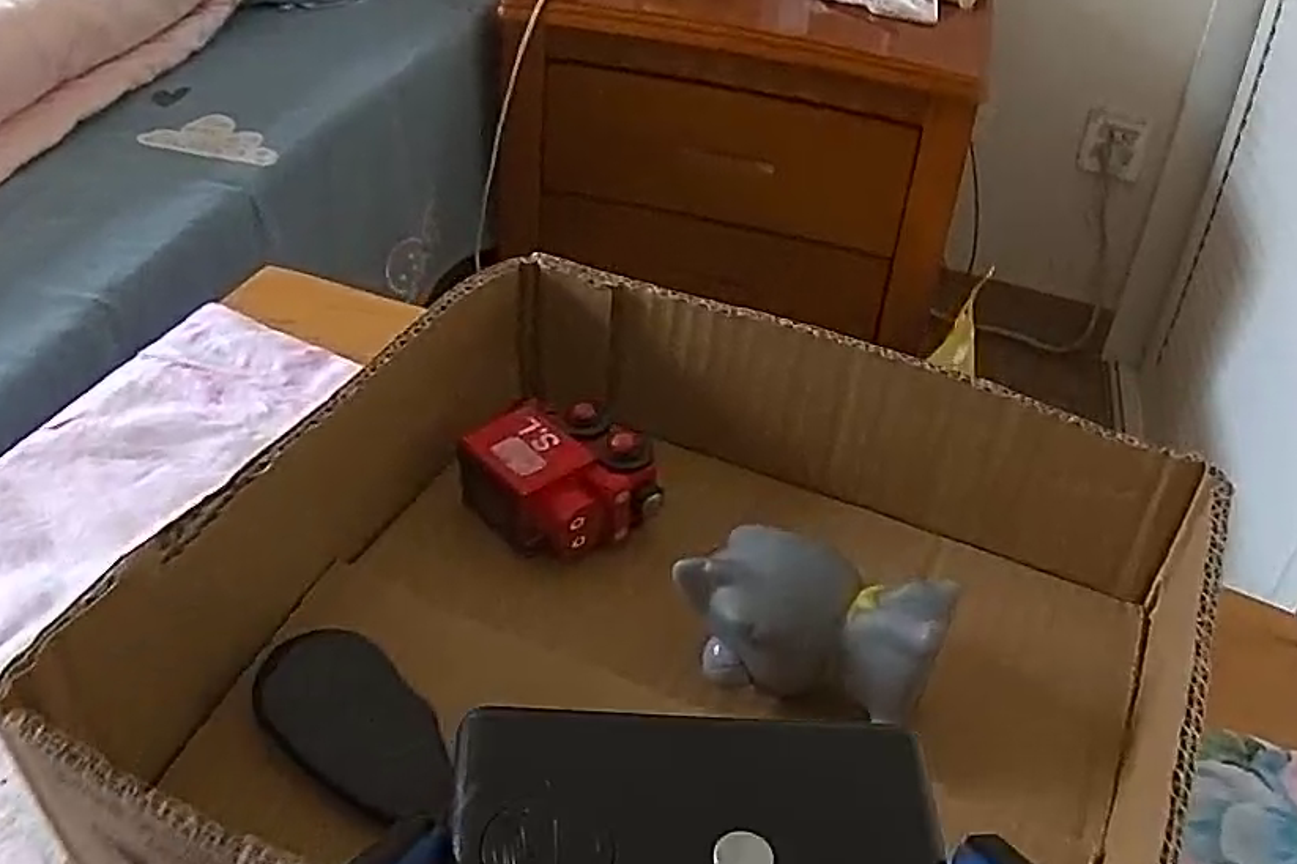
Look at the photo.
Is the open cardboard box @ [1195, 633] more or less of a hazard to an arm working on the right side of the view than to one on the left?
More
Splitting the image down the middle and listing items per half, on which half's list, right or left, does the open cardboard box @ [1195, 633] not appear?
Left
